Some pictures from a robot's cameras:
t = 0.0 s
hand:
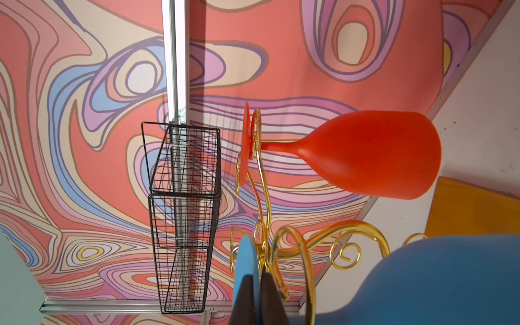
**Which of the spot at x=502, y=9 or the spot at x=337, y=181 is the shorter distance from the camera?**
The spot at x=337, y=181.

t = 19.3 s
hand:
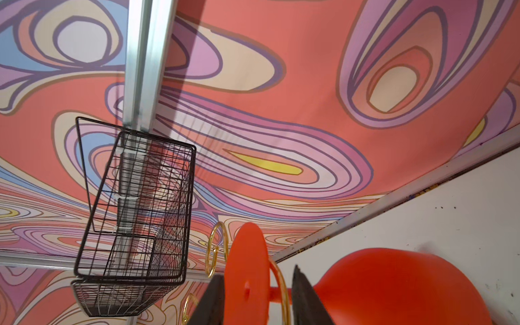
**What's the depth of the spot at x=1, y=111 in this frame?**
Approximately 0.304 m.

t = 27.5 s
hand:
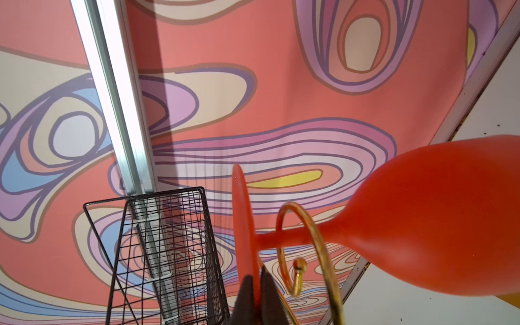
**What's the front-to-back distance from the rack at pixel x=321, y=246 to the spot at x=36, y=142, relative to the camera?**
Approximately 0.143 m.

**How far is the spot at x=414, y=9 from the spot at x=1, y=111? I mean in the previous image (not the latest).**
Approximately 0.519 m.

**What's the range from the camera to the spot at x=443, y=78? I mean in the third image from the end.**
Approximately 0.406 m.

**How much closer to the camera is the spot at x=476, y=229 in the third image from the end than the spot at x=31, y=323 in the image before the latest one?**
0.365 m.

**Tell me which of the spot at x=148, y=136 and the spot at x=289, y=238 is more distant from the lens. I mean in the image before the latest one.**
The spot at x=289, y=238.

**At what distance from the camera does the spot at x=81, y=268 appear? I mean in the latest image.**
Approximately 0.384 m.

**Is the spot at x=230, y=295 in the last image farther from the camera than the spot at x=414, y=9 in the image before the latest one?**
Yep.

